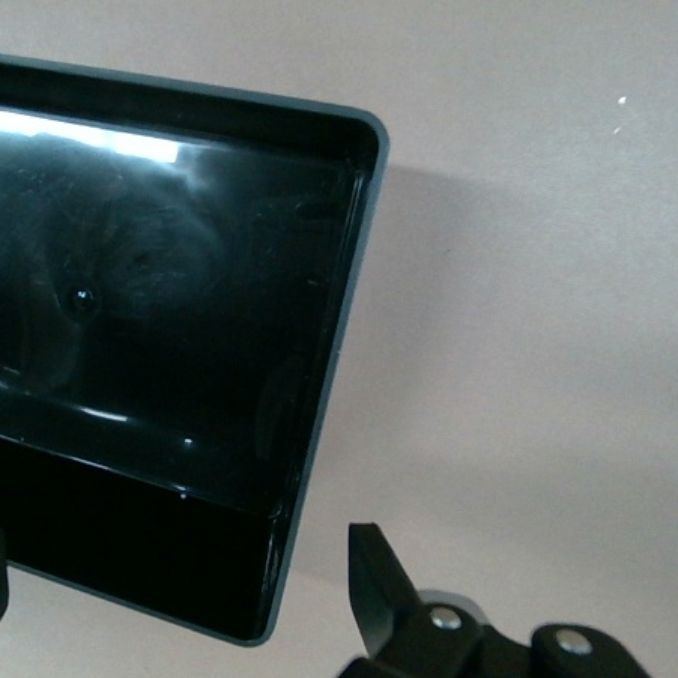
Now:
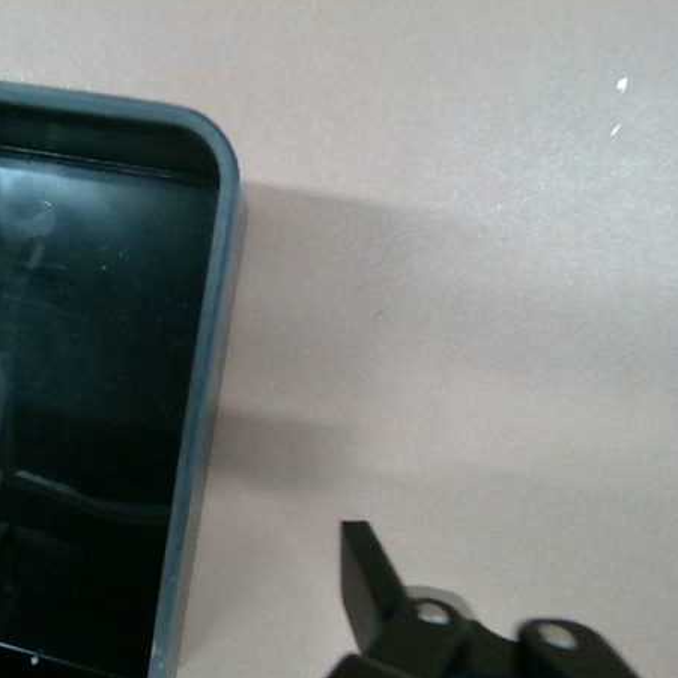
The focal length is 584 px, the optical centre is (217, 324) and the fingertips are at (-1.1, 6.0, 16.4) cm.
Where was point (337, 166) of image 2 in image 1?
[423, 151]
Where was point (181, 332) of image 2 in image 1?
[317, 270]
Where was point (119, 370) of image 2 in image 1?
[264, 286]
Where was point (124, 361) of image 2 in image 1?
[268, 280]
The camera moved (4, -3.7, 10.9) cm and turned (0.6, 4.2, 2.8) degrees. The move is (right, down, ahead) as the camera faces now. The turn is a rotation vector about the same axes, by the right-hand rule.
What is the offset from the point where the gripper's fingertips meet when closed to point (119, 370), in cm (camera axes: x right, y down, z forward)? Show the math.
In image 1: (264, 286)
Lens distortion: small
Without the rotation = (264, 286) rotated by (-0.6, -4.2, -2.8) degrees = (219, 291)
Parallax in x = 219 - 119 = 100 px
Pixels from centre = 219 - 217 = 2 px
Depth = (focal length * move right - pixels from centre * move ahead) / parallax = (584 * 4 - 2 * 10.9) / 100 = (2336 - 21.8) / 100 = 2314.2 / 100 = 23.1 cm
Right of the camera = (x - centre x) * depth / focal length = (119 - 217) * 23.1 / 584 = -3.9 cm
Down from the camera = (y - centre y) * depth / focal length = (370 - 324) * 23.1 / 584 = 1.8 cm
Offset = (right, down, depth) - fingertips = (-3.9, 1.8, 23.1) - (-1.1, 6.0, 16.4) = (-2.8, -4.2, 6.7) cm
Between the fingers? no
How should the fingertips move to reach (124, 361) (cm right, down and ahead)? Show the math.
In image 1: (268, 280)
Lens distortion: small
Without the rotation = (268, 280) rotated by (-0.6, -4.2, -2.8) degrees = (223, 285)
Parallax in x = 223 - 124 = 99 px
Pixels from centre = 223 - 217 = 6 px
Depth = (focal length * move right - pixels from centre * move ahead) / parallax = (584 * 4 - 6 * 10.9) / 99 = (2336 - 65.4) / 99 = 2270.6 / 99 = 22.9 cm
Right of the camera = (x - centre x) * depth / focal length = (124 - 217) * 22.9 / 584 = -3.6 cm
Down from the camera = (y - centre y) * depth / focal length = (361 - 324) * 22.9 / 584 = 1.5 cm
Offset = (right, down, depth) - fingertips = (-3.6, 1.5, 22.9) - (-1.1, 6.0, 16.4) = (-2.5, -4.5, 6.5) cm
Between the fingers? no
